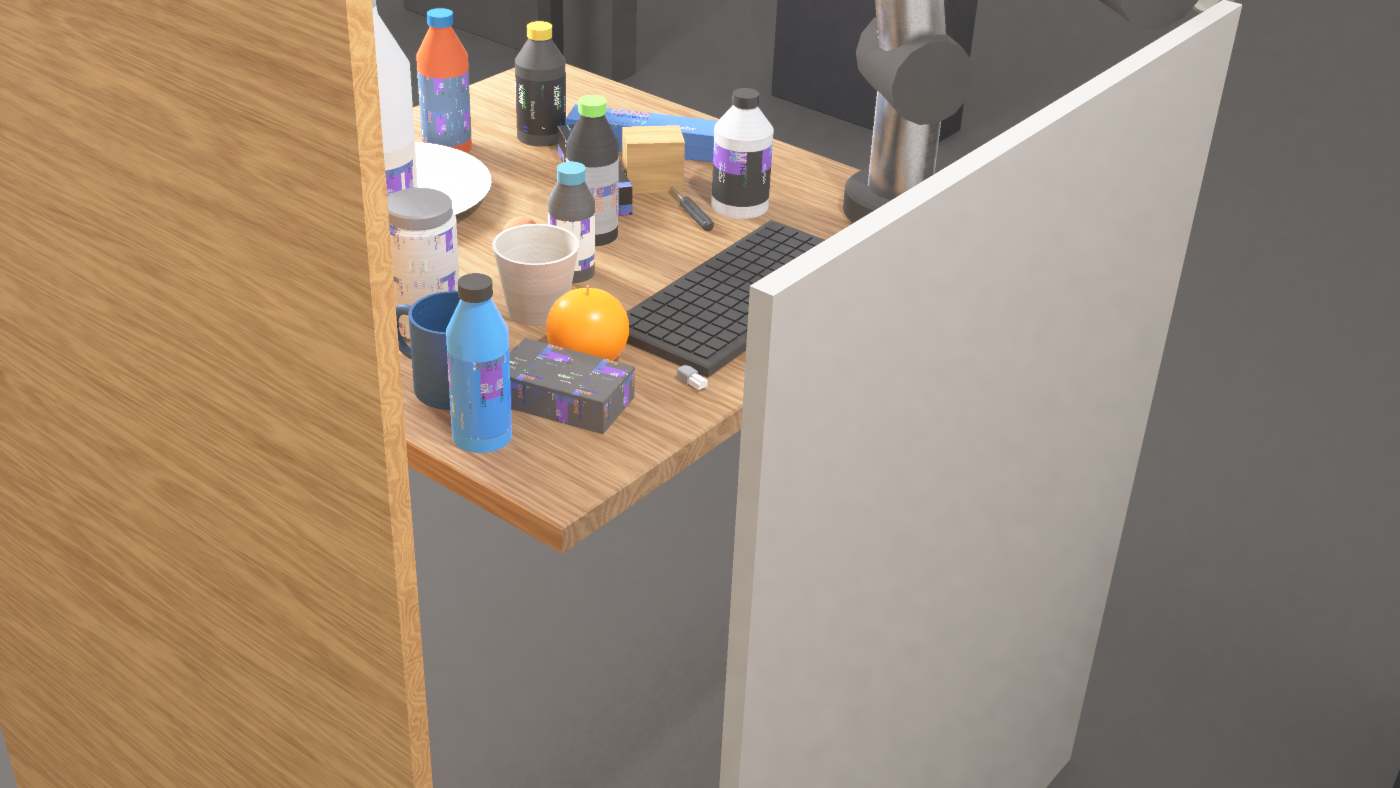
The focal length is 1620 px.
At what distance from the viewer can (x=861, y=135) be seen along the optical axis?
390.1 centimetres

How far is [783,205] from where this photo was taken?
6.296 ft

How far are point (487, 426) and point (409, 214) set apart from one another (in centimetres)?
24.0

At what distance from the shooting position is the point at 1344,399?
9.838 ft

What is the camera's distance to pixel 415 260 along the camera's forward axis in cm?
157.9

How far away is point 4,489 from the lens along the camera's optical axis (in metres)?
1.646

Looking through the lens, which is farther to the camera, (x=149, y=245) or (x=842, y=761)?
(x=842, y=761)

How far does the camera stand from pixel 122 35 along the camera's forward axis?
1.148 m

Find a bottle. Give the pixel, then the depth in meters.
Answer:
[540, 88], 1.987 meters

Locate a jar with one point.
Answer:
[422, 246]

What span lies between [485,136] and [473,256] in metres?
0.314

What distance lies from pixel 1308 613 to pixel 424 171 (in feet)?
4.922

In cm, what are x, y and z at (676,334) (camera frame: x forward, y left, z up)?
(163.4, 2.4, 6.0)

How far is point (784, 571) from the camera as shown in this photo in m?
1.282

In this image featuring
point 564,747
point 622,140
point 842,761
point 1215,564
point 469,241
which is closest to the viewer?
point 842,761

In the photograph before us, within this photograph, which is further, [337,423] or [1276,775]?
[1276,775]

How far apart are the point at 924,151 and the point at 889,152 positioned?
0.039 meters

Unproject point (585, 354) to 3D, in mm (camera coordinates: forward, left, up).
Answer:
(1559, 110, 38)

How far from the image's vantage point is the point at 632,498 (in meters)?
1.466
